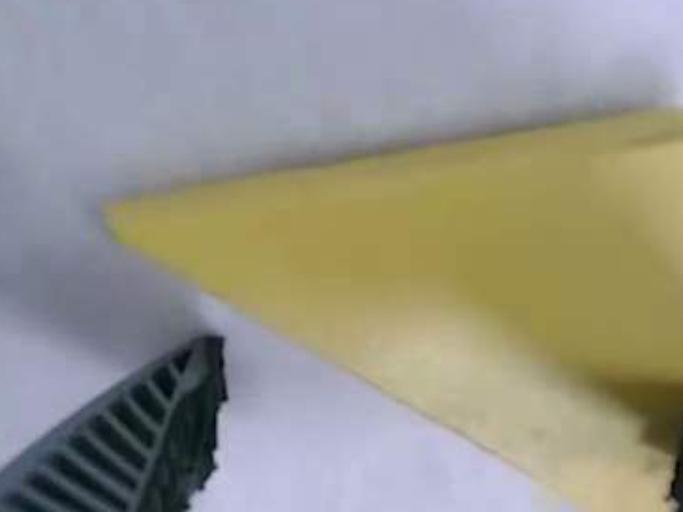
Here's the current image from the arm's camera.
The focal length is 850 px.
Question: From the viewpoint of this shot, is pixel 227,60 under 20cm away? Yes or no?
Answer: Yes

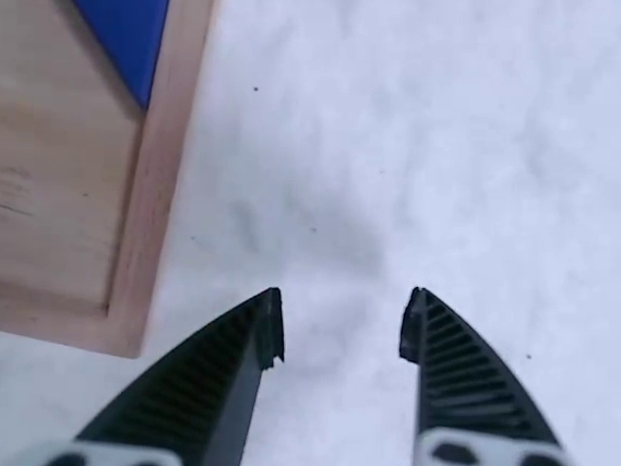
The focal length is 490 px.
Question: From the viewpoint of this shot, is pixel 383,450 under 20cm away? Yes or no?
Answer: Yes

